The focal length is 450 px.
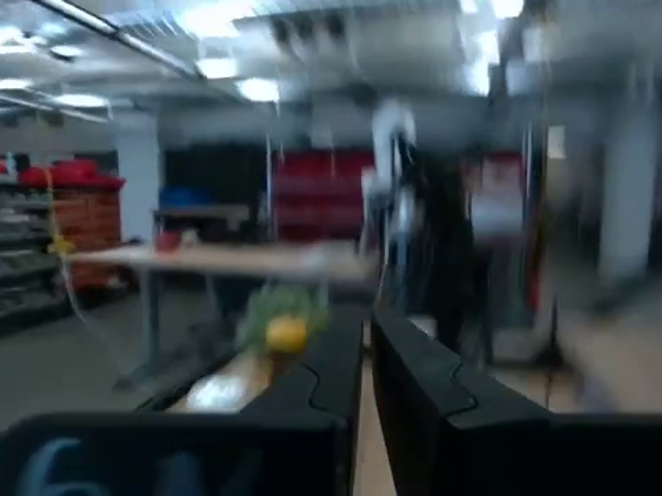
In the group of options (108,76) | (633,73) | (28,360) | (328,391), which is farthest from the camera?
(108,76)

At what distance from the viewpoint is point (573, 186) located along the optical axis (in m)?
4.469

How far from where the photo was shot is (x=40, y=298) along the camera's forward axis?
396.4 cm

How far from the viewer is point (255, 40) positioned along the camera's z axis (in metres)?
4.628

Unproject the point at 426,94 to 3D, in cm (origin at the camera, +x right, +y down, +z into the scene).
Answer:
(97.7, -156.4, 455.1)

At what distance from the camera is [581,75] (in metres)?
4.281

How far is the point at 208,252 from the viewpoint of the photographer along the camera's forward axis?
2856mm

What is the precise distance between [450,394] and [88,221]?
5.188m

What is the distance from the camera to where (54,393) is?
2641 mm

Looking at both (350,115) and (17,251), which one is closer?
(17,251)

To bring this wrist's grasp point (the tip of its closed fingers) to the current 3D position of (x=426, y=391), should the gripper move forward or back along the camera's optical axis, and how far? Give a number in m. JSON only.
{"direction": "back", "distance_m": 0.041}

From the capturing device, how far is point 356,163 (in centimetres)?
477.2

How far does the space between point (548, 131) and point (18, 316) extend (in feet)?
16.978

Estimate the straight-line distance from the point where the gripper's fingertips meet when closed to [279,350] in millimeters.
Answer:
413

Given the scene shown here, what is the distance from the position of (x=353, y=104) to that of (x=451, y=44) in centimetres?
112.1

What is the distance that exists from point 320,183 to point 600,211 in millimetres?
2843

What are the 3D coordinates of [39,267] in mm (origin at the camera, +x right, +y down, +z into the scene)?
(-2592, 178, 3943)

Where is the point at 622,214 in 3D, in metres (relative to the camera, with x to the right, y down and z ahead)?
(2.905, -0.336, 4.412)

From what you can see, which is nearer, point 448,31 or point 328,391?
point 328,391

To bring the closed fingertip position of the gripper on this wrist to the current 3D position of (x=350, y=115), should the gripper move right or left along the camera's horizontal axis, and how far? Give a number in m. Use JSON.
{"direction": "right", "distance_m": 0.204}

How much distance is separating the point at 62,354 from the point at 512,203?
3.547 meters

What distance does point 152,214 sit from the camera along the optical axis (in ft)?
16.494

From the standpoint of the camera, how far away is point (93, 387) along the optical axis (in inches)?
106.46

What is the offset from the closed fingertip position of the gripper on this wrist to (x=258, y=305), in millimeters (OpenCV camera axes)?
(-119, 66, 562)

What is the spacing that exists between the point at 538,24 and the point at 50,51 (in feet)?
16.564

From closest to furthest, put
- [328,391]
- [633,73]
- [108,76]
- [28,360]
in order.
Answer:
[328,391] → [28,360] → [633,73] → [108,76]

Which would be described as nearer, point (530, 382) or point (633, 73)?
point (530, 382)
